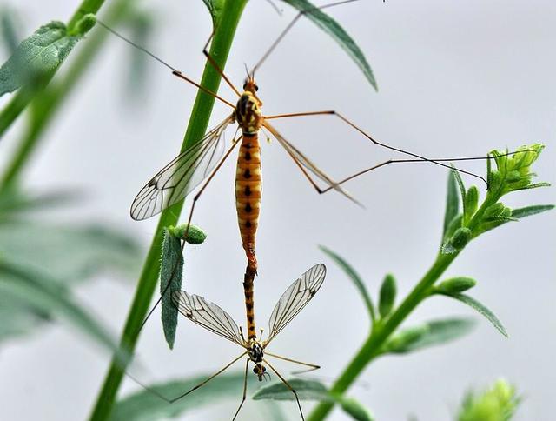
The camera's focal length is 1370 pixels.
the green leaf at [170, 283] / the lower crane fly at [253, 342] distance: 0.016 m
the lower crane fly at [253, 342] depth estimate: 0.147 m
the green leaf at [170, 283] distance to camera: 0.135 m
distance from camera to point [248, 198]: 0.142 m
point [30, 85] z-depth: 0.138 m
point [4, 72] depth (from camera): 0.137 m
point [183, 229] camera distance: 0.137 m
